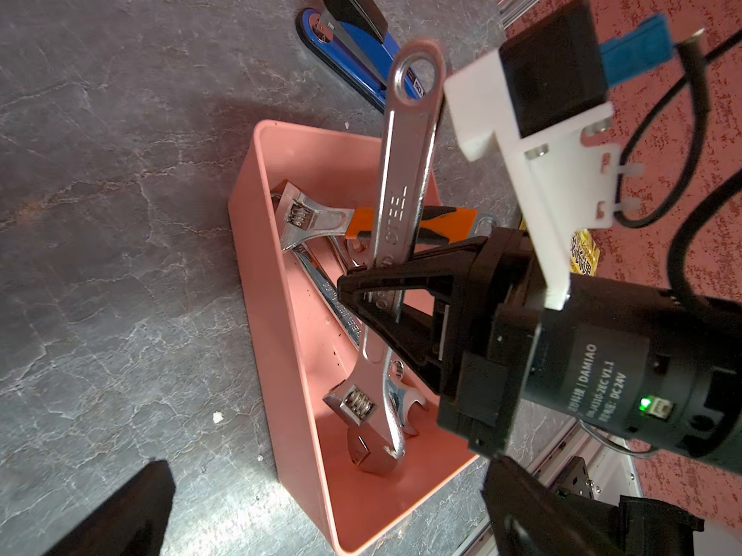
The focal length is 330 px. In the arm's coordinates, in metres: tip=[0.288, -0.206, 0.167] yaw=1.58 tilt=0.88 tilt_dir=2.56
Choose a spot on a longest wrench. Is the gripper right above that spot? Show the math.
Longest wrench: pixel (360, 401)
Where the gripper would land: (200, 414)
Gap right in the picture ≈ 0.089 m
Gap up in the picture ≈ 0.007 m
Picture right, in the arm's axes = (cos(yaw), sin(yaw)) = (cos(1.58), sin(1.58)) = (-0.009, 1.000)
Picture up, in the arm's axes = (-sin(yaw), cos(yaw)) = (-1.000, -0.009)
Move = gap right × picture right + gap up × picture up = 0.089 × (-0.009, 1.000) + 0.007 × (-1.000, -0.009) = (-0.008, 0.089) m
Target = tip + move = (0.288, -0.206) + (-0.008, 0.089) = (0.280, -0.117) m
Distance to move = √((-0.008)² + 0.089²) = 0.089 m
Lined up (within 0.02 m)? 0.089 ≥ 0.02, so no
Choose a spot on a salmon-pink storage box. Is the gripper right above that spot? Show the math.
Salmon-pink storage box: pixel (353, 502)
Where the gripper would land: (200, 414)
Gap right in the picture ≈ 0.086 m
Gap up in the picture ≈ -0.052 m
Picture right, in the arm's axes = (cos(yaw), sin(yaw)) = (cos(1.58), sin(1.58)) = (-0.009, 1.000)
Picture up, in the arm's axes = (-sin(yaw), cos(yaw)) = (-1.000, -0.009)
Move = gap right × picture right + gap up × picture up = 0.086 × (-0.009, 1.000) + (-0.052) × (-1.000, -0.009) = (0.051, 0.086) m
Target = tip + move = (0.288, -0.206) + (0.051, 0.086) = (0.339, -0.120) m
Distance to move = √(0.051² + 0.086²) = 0.100 m
Lined up (within 0.02 m)? 0.100 ≥ 0.02, so no
